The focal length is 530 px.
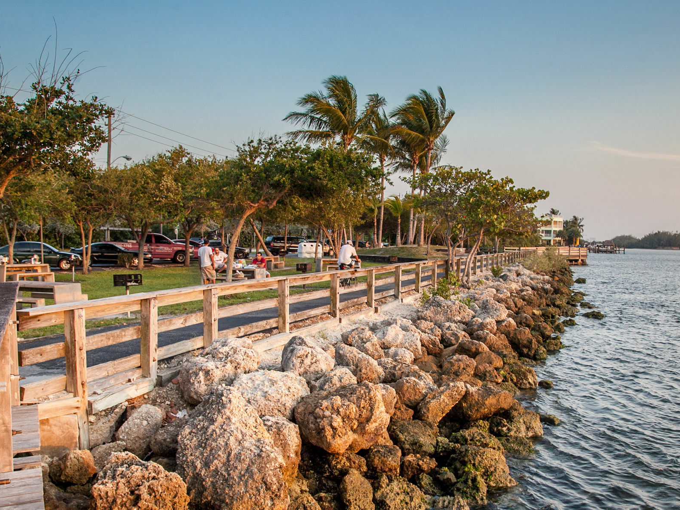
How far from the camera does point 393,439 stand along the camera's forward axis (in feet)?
20.8

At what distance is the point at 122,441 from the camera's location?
5.09 m

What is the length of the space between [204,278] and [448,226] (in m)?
9.95

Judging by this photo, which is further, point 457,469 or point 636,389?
point 636,389

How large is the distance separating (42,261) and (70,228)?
643 inches

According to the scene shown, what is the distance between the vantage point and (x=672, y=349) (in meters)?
14.7

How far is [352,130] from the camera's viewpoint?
3206 cm

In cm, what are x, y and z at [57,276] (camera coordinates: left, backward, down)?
(1150, -2211, 88)

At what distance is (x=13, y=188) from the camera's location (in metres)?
14.2

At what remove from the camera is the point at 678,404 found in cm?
959

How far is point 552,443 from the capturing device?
748 cm

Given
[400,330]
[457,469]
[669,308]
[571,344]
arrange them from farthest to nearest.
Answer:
[669,308] > [571,344] > [400,330] > [457,469]

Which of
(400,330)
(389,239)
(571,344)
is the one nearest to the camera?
(400,330)

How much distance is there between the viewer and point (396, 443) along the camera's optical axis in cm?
628

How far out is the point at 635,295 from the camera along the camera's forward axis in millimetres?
30026

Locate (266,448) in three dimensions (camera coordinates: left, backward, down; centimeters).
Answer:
(67, -485, 177)

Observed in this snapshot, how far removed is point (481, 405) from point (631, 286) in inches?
1365

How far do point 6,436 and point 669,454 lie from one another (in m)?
8.07

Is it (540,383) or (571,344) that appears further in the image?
(571,344)

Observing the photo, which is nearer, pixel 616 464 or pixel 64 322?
pixel 64 322

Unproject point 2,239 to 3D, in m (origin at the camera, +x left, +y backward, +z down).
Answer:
(22.99, -37.11, -1.04)

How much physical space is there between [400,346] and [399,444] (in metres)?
3.29

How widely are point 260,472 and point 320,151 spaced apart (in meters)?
15.1
